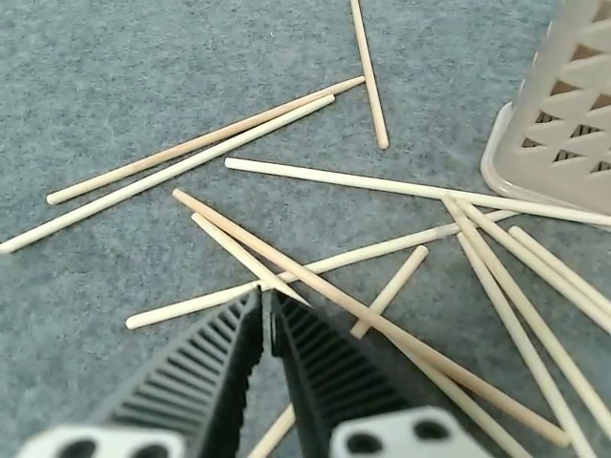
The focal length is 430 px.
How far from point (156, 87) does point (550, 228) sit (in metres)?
0.215

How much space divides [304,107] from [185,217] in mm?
85

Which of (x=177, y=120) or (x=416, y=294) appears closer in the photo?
(x=416, y=294)

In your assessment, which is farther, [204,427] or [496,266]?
[496,266]

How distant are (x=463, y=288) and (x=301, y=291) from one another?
0.221ft

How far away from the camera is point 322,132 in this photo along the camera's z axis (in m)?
0.224

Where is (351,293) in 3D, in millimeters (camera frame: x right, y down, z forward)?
(20, 26, 181)

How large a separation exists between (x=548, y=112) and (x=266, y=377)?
0.145 metres

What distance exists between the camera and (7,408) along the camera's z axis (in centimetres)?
16.7

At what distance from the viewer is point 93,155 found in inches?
8.85

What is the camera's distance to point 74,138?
0.231 meters

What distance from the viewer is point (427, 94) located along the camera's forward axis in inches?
9.09

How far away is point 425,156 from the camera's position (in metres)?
0.212

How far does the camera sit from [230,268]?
189mm

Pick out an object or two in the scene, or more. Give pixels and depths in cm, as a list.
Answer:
- crossed chopsticks [287,266]: 18.5 cm

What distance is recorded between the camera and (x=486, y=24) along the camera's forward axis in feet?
0.833

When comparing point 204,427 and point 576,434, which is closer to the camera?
point 204,427

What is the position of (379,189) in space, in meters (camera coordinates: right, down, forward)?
(0.035, -0.020, 0.203)
